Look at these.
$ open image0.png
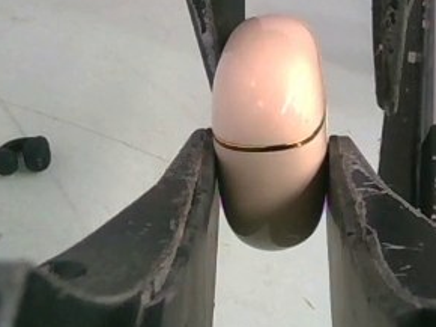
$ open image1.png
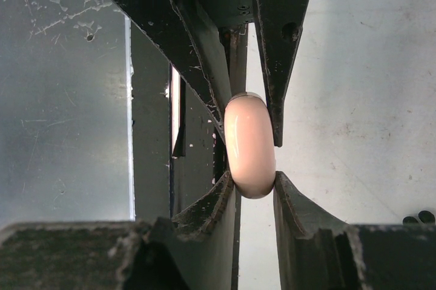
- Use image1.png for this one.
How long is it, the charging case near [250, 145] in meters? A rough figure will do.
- 0.05 metres
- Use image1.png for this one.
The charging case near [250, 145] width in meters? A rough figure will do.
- 0.02 metres
